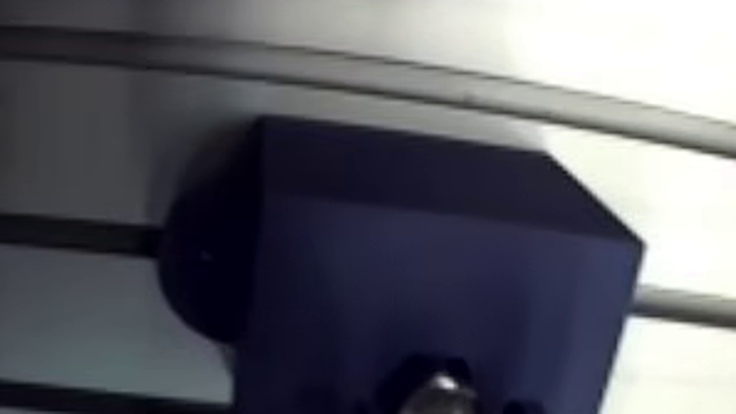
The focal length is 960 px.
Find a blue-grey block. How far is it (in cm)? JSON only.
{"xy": [447, 251], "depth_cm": 17.1}
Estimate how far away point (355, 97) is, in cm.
23.0
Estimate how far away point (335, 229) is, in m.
0.170
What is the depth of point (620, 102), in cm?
23.6
